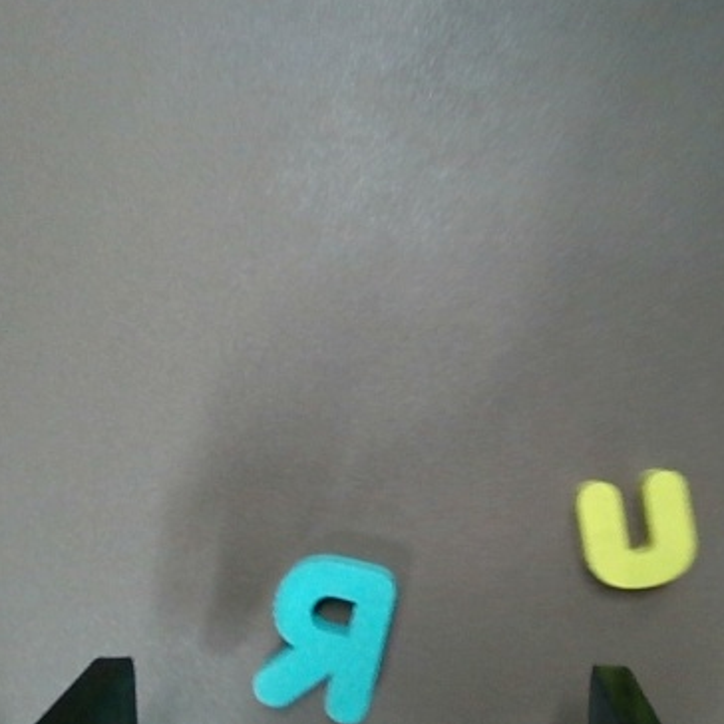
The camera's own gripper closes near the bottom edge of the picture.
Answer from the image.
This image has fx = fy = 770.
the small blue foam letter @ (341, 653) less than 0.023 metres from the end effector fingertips yep
